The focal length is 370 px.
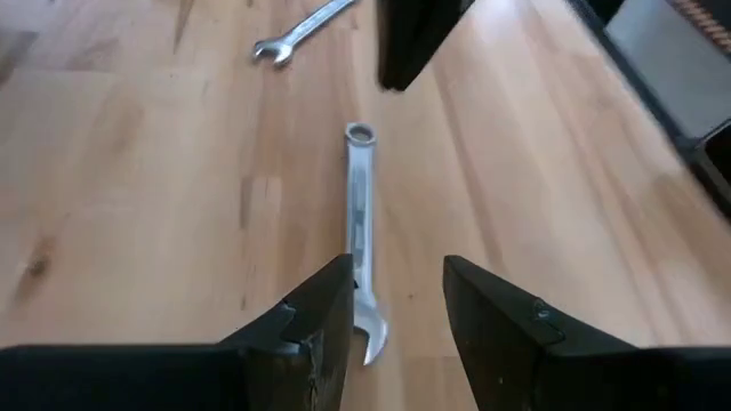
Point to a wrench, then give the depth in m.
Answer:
(362, 233), 0.156 m

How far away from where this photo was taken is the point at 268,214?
0.518ft

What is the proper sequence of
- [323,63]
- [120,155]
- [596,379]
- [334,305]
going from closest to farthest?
1. [596,379]
2. [334,305]
3. [120,155]
4. [323,63]

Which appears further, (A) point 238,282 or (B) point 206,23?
(B) point 206,23

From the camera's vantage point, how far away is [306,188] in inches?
6.62

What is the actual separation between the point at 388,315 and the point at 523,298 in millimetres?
71

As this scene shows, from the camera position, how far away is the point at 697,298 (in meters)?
0.164

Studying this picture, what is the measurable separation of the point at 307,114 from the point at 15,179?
0.127m

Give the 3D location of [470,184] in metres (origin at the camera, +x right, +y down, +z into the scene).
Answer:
(0.050, -0.012, 0.183)

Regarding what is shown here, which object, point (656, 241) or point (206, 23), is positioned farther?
point (206, 23)

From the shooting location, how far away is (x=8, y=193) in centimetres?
14.6

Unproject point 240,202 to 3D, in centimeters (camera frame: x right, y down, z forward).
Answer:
(-5.5, -0.3, 15.9)

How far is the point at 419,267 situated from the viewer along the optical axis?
0.153m

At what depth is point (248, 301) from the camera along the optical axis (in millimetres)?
136

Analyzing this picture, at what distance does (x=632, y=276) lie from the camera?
0.165 metres

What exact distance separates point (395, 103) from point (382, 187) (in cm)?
6.2

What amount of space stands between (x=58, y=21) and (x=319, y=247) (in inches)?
8.27

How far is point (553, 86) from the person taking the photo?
24.3cm
